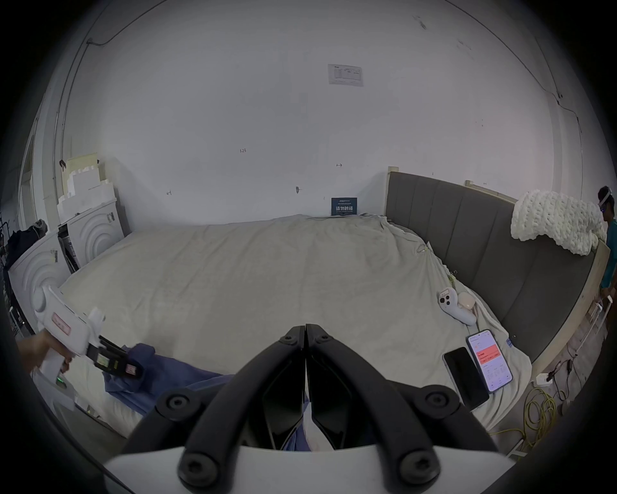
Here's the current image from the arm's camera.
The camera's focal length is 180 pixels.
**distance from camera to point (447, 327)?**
approx. 340 mm

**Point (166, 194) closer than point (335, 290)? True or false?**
false

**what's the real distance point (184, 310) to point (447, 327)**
approx. 700 mm

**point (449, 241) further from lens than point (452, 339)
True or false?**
true

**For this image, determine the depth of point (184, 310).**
approx. 421 mm

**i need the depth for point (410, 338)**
approx. 341 mm

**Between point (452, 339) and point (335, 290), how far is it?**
approx. 343 mm

